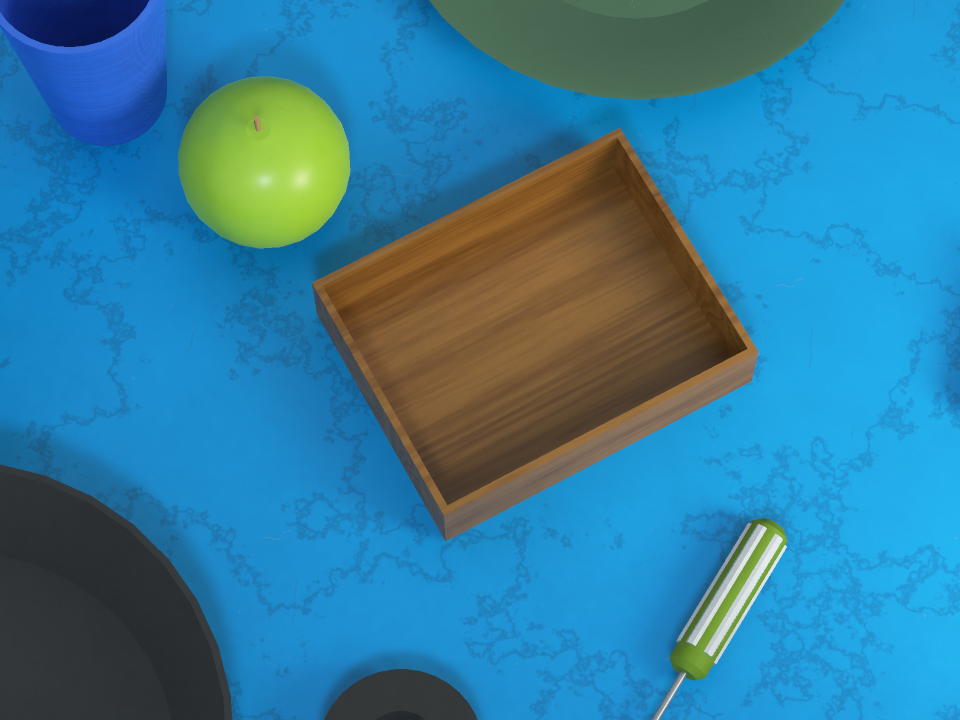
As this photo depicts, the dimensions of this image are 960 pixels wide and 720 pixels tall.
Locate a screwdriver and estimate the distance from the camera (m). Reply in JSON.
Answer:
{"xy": [725, 603], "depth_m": 1.198}

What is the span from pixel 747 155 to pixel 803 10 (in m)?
0.07

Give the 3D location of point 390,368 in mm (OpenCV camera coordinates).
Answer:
(-38, 4, 1250)

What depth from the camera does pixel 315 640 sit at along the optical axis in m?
1.21

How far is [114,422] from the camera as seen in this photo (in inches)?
49.05

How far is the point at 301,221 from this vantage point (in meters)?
1.23

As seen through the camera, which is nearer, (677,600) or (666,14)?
(677,600)

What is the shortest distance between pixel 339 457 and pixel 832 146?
0.848 feet

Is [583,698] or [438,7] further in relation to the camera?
[438,7]

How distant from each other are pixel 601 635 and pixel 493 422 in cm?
10.3

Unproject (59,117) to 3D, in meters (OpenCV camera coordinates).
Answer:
(-0.183, -0.105, 1.273)

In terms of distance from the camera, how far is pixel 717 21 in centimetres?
130.1

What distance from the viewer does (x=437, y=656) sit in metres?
1.21

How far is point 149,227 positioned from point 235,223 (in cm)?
6.4

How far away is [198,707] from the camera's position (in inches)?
46.29

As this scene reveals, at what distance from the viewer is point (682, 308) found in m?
1.26

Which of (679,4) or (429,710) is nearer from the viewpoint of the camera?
(429,710)

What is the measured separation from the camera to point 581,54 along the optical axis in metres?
1.29
